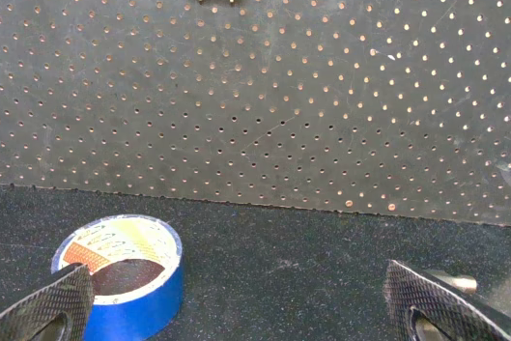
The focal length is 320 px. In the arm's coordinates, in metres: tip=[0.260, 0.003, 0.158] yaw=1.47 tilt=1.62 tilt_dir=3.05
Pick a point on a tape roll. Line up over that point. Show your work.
Tape roll: pixel (120, 273)
Going straight down, the gripper lands: below the picture
Offset right in the picture ≈ -0.105 m
Offset up in the picture ≈ 0.117 m
Picture right, in the arm's axes = (cos(yaw), sin(yaw)) = (cos(1.47), sin(1.47)) = (0.101, 0.995)
Picture up, in the arm's axes = (-sin(yaw), cos(yaw)) = (-0.995, 0.101)
Move = offset right × picture right + offset up × picture up = -0.105 × (0.101, 0.995) + 0.117 × (-0.995, 0.101) = (-0.127, -0.093) m
Goal = tip + move = (0.260, 0.003) + (-0.127, -0.093) = (0.133, -0.090) m
Length of the move = √((-0.127)² + (-0.093)²) = 0.157 m
Lined up to begin with (within 0.02 m)? 0.157 ≥ 0.02, so no
